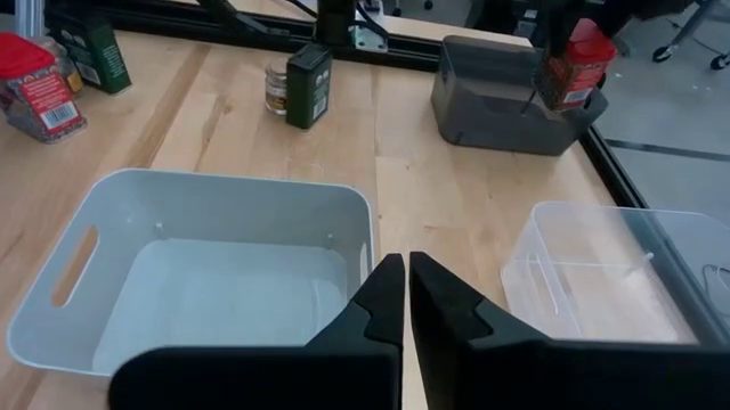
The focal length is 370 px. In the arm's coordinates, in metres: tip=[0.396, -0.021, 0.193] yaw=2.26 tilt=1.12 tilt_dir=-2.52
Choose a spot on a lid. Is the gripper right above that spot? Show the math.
Lid: pixel (24, 57)
Going straight down, the gripper lands: below the picture
Gap right in the picture ≈ -0.308 m
Gap up in the picture ≈ 0.257 m
Picture right, in the arm's axes = (cos(yaw), sin(yaw)) = (cos(2.26), sin(2.26)) = (-0.636, 0.772)
Picture up, in the arm's axes = (-sin(yaw), cos(yaw)) = (-0.772, -0.636)
Move = gap right * picture right + gap up * picture up = -0.308 * (-0.636, 0.772) + 0.257 * (-0.772, -0.636) = (-0.003, -0.401) m
New position = tip + move = (0.396, -0.021) + (-0.003, -0.401) = (0.393, -0.422) m
Distance to move = sqrt((-0.003)^2 + (-0.401)^2) = 0.401 m
Lined up (within 0.02 m)? 0.401 >= 0.02, so no
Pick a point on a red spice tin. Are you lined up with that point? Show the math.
Red spice tin: pixel (39, 107)
Going straight down, the gripper lands: below the picture
Gap right in the picture ≈ -0.304 m
Gap up in the picture ≈ 0.239 m
Picture right, in the arm's axes = (cos(yaw), sin(yaw)) = (cos(2.26), sin(2.26)) = (-0.636, 0.772)
Picture up, in the arm's axes = (-sin(yaw), cos(yaw)) = (-0.772, -0.636)
Move = gap right * picture right + gap up * picture up = -0.304 * (-0.636, 0.772) + 0.239 * (-0.772, -0.636) = (0.009, -0.387) m
New position = tip + move = (0.396, -0.021) + (0.009, -0.387) = (0.405, -0.408) m
Distance to move = sqrt(0.009^2 + (-0.387)^2) = 0.387 m
Lined up (within 0.02 m)? 0.387 >= 0.02, so no
